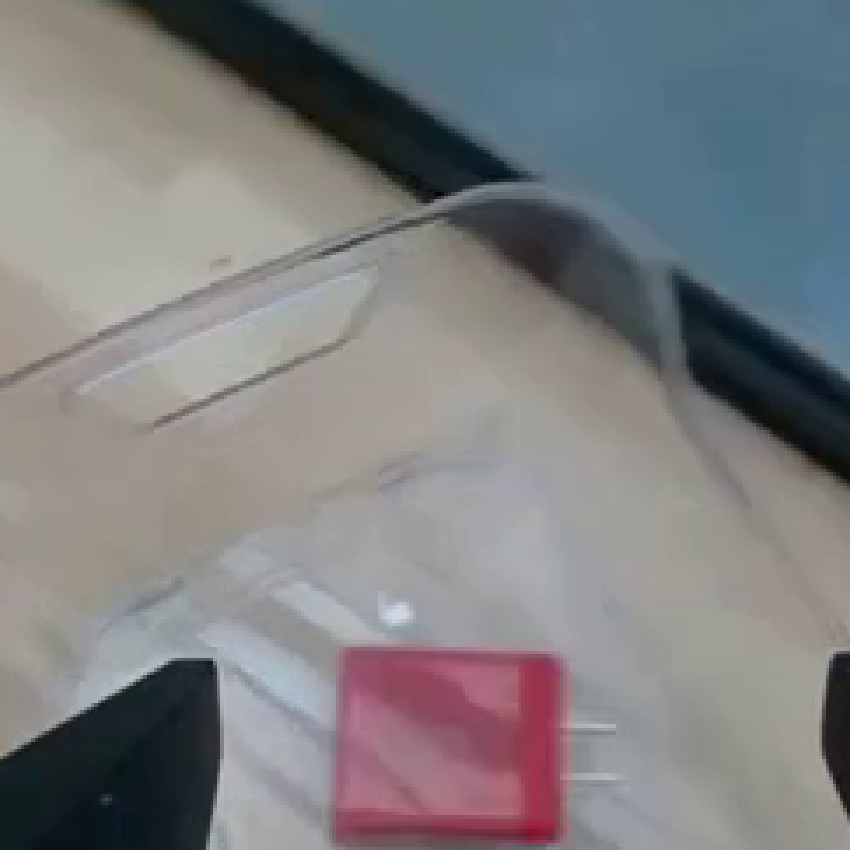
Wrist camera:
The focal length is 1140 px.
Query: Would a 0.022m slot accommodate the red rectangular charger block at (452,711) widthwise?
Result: nope
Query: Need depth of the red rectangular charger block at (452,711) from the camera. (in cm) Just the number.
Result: 28.1
